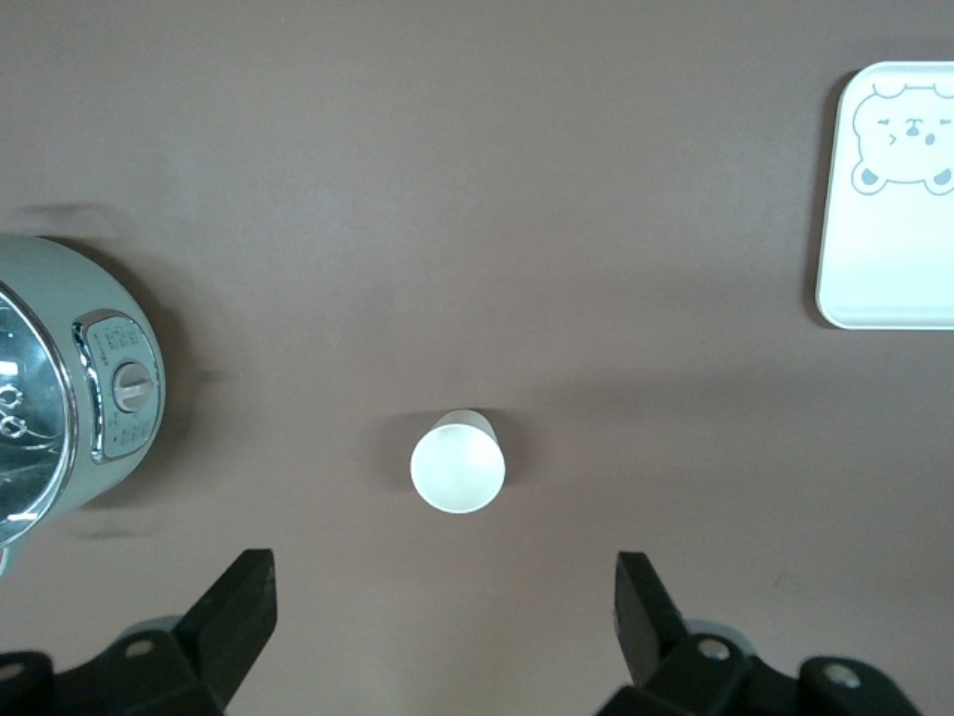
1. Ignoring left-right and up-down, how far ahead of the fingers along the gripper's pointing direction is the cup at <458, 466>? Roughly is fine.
29 centimeters
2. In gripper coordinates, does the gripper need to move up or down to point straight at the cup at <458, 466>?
down
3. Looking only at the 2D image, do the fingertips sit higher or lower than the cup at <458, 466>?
lower
